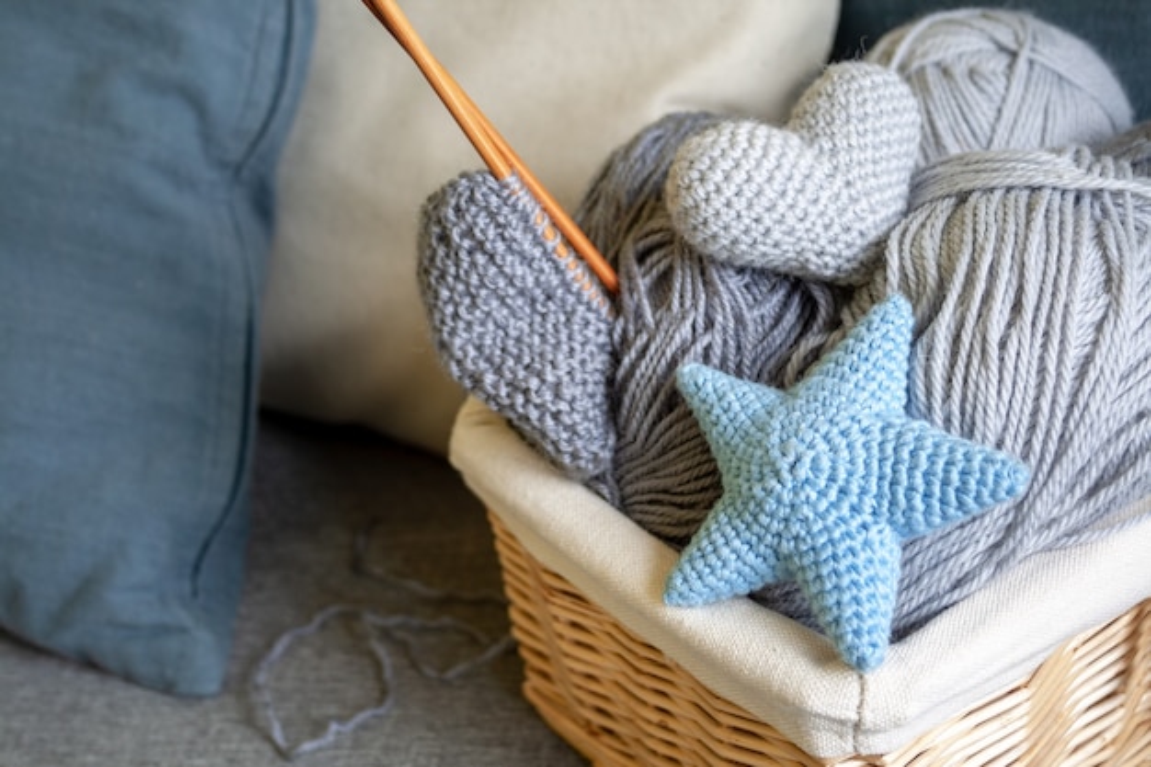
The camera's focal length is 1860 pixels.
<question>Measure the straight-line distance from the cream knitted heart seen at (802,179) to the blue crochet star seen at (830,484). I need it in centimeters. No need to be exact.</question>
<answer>About 11 cm, straight-line.</answer>
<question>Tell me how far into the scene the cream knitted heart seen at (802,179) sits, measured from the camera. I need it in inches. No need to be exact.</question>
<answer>Its depth is about 24 in.</answer>
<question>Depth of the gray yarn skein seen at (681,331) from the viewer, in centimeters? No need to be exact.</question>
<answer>63 cm.</answer>
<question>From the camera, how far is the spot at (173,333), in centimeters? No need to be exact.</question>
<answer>Depth: 78 cm.</answer>
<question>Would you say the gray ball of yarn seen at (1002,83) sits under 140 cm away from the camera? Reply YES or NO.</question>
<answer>YES</answer>
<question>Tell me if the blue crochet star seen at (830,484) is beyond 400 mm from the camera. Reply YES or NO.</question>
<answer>YES</answer>
